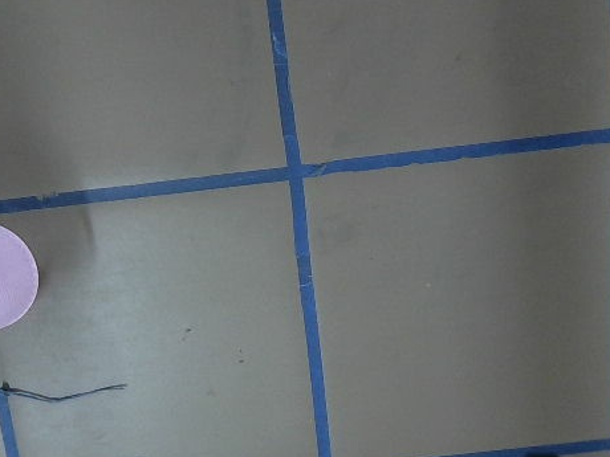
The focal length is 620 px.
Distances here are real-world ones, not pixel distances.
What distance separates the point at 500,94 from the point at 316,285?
19.1 cm

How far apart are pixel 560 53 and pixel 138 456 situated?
43.7 cm

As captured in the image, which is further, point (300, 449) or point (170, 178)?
point (300, 449)

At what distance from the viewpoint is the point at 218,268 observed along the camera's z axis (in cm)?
46.1

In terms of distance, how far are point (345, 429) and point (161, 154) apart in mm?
254

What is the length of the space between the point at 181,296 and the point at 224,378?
7.3 centimetres

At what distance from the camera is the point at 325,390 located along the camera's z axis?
0.47m

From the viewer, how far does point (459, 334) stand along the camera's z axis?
47.1 centimetres

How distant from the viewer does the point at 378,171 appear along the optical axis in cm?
45.4

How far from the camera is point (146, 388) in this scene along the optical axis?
1.549 feet

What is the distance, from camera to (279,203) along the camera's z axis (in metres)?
0.46

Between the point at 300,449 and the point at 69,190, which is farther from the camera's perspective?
the point at 300,449

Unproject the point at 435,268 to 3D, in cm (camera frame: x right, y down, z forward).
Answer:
(9.8, 3.0, 46.4)

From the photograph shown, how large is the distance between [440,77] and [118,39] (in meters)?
0.23

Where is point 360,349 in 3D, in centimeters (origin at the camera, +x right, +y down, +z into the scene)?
(4.2, 9.3, 47.1)

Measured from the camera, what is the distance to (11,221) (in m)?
0.45

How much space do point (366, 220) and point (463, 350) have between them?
0.13 meters

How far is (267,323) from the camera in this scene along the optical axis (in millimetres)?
467

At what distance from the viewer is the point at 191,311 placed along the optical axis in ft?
1.52

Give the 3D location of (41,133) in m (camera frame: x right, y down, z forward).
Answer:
(-0.191, -0.069, 0.445)
